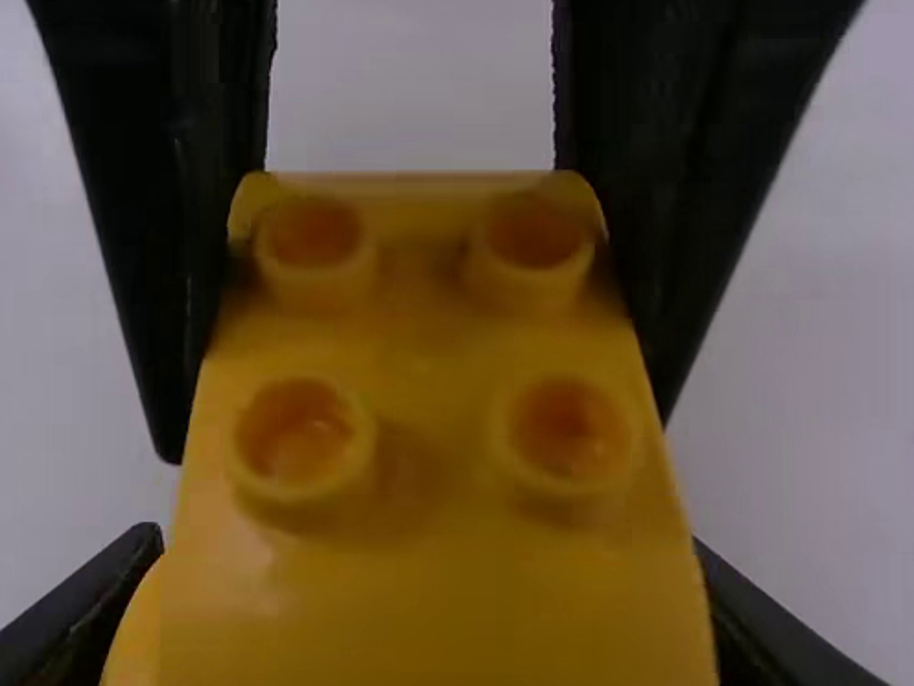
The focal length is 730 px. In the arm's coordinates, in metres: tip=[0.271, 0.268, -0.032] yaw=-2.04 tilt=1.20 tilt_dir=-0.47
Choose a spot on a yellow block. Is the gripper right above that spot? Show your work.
Yellow block: at (430, 537)
Spot straight below the gripper: (403, 563)
Offset right in the picture ~ 0.002 m
Offset up in the picture ~ -0.018 m, ignoring height (the point only appears above the landing spot because of the viewpoint)
Picture right, in the arm's axes = (cos(yaw), sin(yaw)) = (cos(-2.04), sin(-2.04)) = (-0.452, -0.892)
Picture up, in the arm's axes = (-sin(yaw), cos(yaw)) = (0.892, -0.452)
Move = offset right * picture right + offset up * picture up = 0.002 * (-0.452, -0.892) + (-0.018) * (0.892, -0.452) = (-0.017, 0.006) m
Target = tip + move = (0.271, 0.268) + (-0.017, 0.006) = (0.254, 0.274) m
Distance to move = sqrt((-0.017)**2 + 0.006**2) = 0.018 m
Lined up (within 0.02 m)? 0.018 < 0.02, so yes
